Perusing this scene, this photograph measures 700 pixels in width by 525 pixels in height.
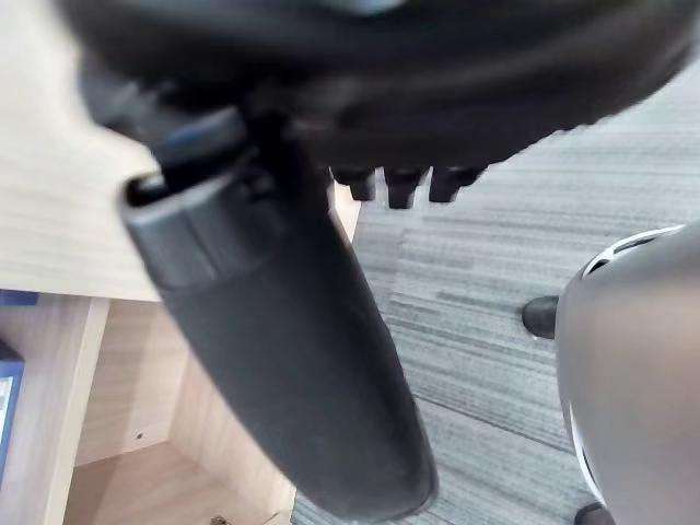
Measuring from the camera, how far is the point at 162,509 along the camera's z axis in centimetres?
58.7

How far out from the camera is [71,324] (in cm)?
34.4

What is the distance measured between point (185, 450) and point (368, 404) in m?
0.911

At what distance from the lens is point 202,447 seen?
0.748 m

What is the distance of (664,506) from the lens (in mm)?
106

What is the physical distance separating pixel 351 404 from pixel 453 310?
578 millimetres

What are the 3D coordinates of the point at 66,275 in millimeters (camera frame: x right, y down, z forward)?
(-251, 8, 285)

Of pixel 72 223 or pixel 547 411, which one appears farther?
pixel 547 411

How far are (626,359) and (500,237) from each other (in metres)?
0.490

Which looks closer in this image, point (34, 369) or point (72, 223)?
point (72, 223)

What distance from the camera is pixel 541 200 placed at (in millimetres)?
563

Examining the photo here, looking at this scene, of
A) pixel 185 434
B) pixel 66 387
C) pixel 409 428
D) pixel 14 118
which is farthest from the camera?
pixel 185 434

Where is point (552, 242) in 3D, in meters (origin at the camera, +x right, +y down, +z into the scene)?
(0.324, -0.039, 0.547)

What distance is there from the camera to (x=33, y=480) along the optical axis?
0.340 metres

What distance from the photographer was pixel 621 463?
0.124m

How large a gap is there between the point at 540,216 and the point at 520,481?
430 millimetres

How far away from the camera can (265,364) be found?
53mm

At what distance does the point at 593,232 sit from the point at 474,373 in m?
0.298

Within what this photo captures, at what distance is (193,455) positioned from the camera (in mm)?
757

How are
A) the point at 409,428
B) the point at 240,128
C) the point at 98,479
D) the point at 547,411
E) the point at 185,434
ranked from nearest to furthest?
the point at 240,128
the point at 409,428
the point at 547,411
the point at 98,479
the point at 185,434

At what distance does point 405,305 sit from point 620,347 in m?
0.523

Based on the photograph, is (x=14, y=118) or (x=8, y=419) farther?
(x=8, y=419)

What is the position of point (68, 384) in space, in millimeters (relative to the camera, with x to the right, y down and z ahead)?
(-292, 120, 332)
